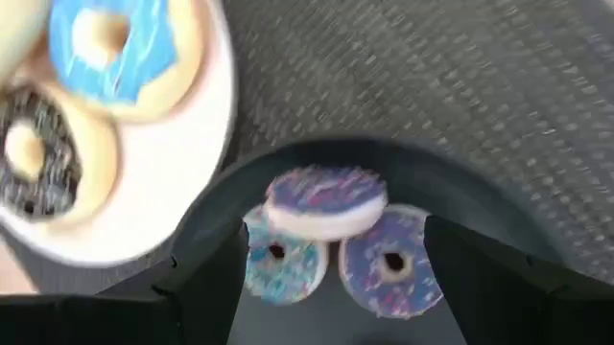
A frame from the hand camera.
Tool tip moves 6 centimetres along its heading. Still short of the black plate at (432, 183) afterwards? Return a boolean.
False

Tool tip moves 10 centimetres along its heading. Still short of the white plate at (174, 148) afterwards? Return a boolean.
False

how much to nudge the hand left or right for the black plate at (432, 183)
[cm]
It's 4.3 centimetres right.

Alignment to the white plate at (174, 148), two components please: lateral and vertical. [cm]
You'd go 8.7 centimetres left and 0.8 centimetres up.

